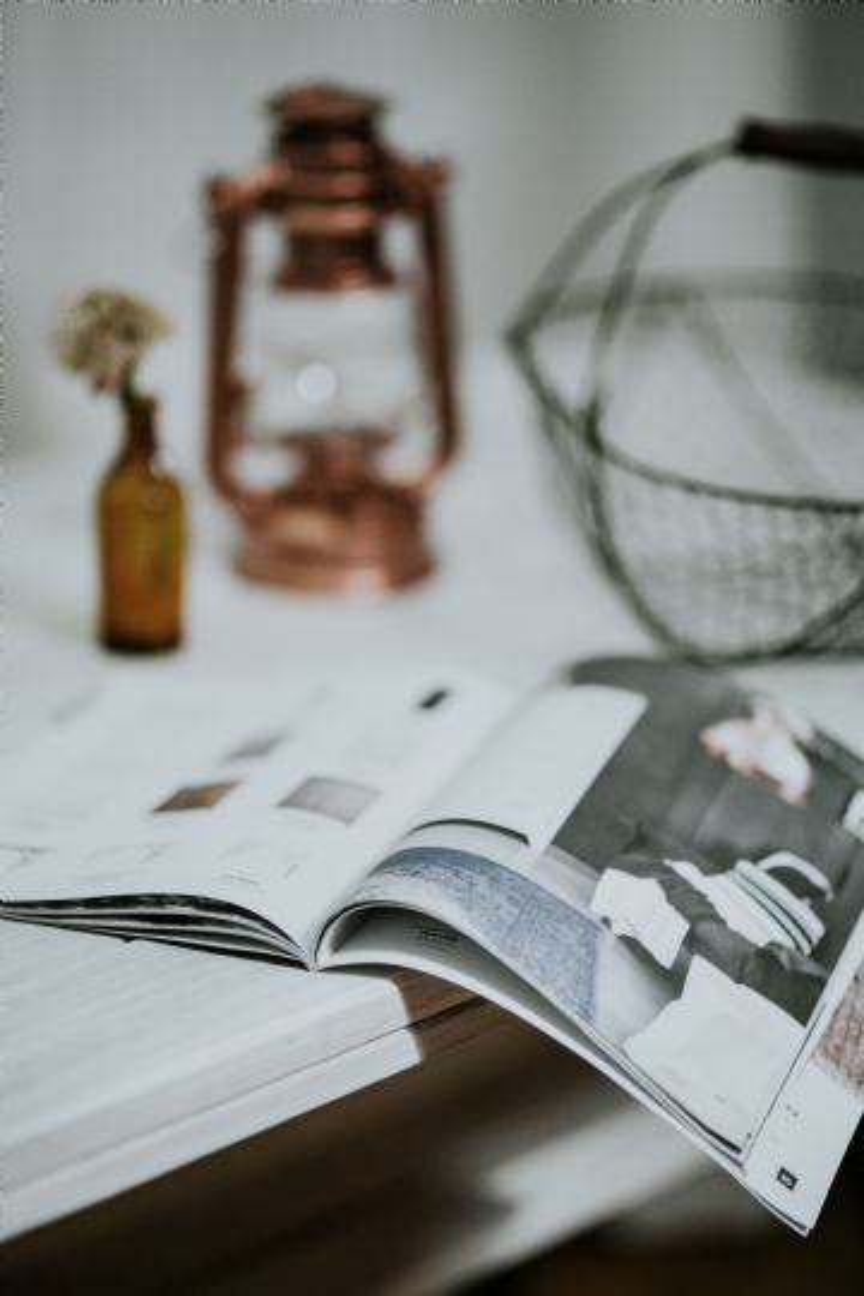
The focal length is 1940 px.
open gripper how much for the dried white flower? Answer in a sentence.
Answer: The estimated width of the dried white flower is 4.9 cm.
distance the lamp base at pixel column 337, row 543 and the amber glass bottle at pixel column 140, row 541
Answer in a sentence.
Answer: Taking depth into account, the lamp base at pixel column 337, row 543 and the amber glass bottle at pixel column 140, row 541 are 12.2 cm apart.
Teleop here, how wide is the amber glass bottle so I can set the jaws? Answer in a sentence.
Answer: A grasp on the amber glass bottle requires a jaw opening of about 3.9 cm.
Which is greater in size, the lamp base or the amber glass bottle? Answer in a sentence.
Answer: Taking the lamp base and the amber glass bottle at their real sizes, the bigger is the amber glass bottle.
